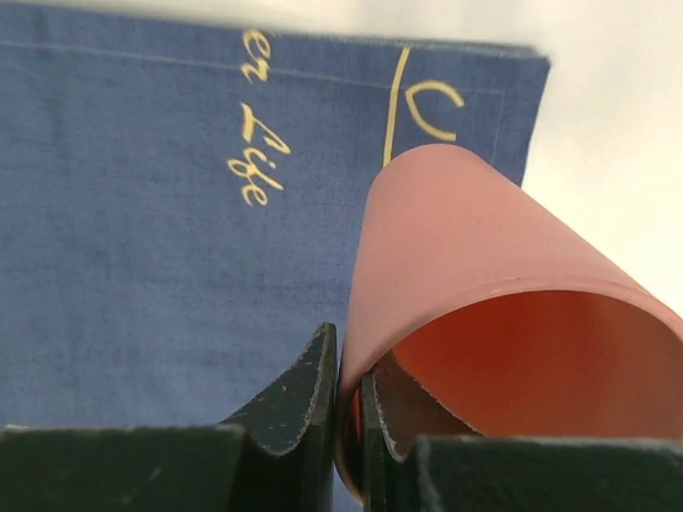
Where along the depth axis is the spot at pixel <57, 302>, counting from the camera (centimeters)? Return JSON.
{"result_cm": 31.4}
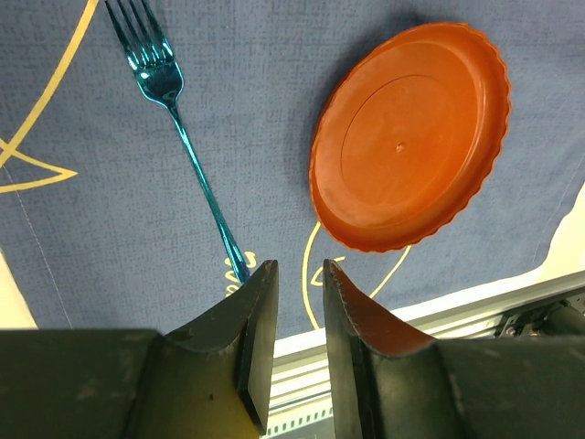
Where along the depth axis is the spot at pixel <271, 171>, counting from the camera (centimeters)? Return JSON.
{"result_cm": 25.2}
